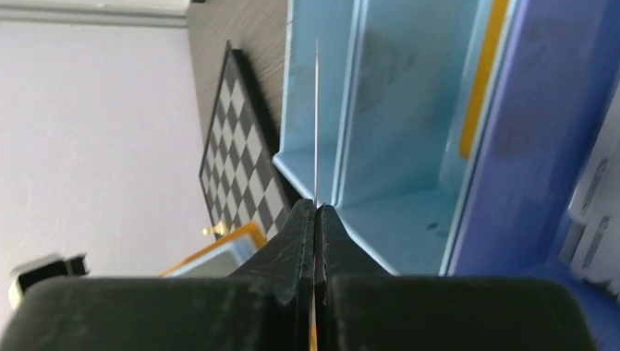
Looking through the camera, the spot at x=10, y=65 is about 69.0 cm away.
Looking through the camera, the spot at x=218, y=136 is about 58.9 cm away.
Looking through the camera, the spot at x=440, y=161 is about 23.1 cm away.
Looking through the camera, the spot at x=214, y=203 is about 65.6 cm away.
